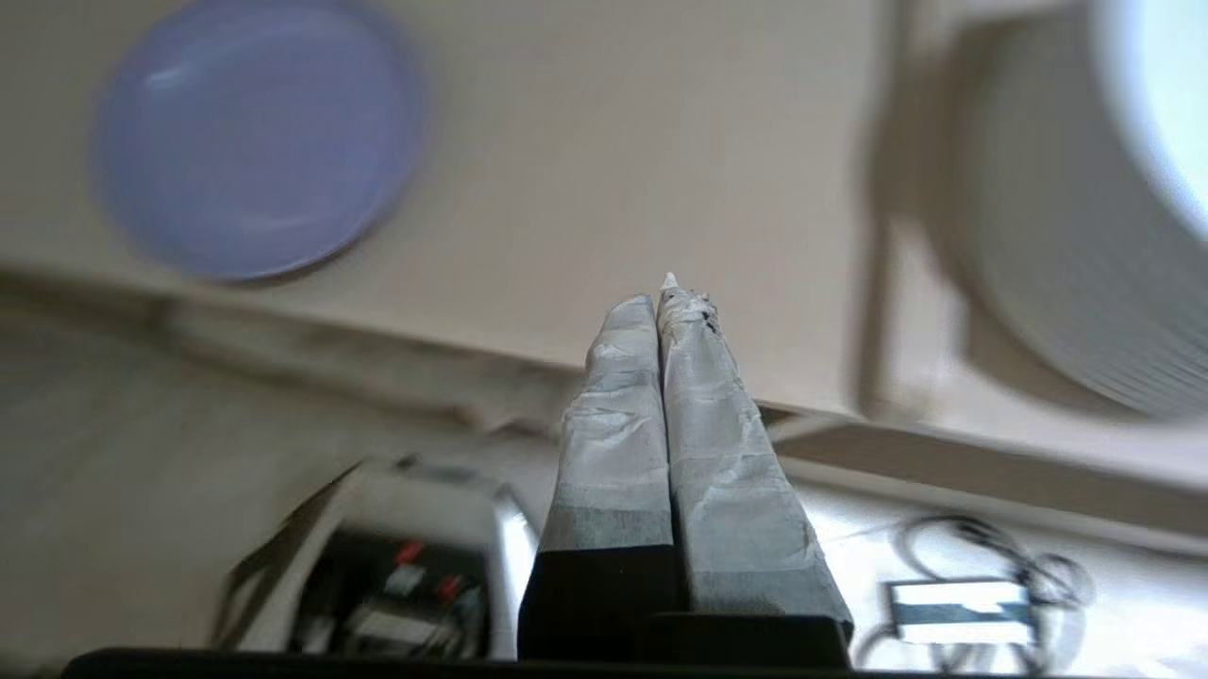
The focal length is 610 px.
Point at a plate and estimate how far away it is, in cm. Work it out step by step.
Location: (256, 137)
Opposite edges: (92, 141), (424, 141)
Apparent span = 424 - 92 = 332 px
Real span ≈ 19.1 cm
Depth = focal length × real span / apparent span = 610 × 19.1 / 332 = 35.1 cm
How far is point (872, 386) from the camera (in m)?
0.30
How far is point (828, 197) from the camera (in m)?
0.33
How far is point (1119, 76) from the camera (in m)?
0.21
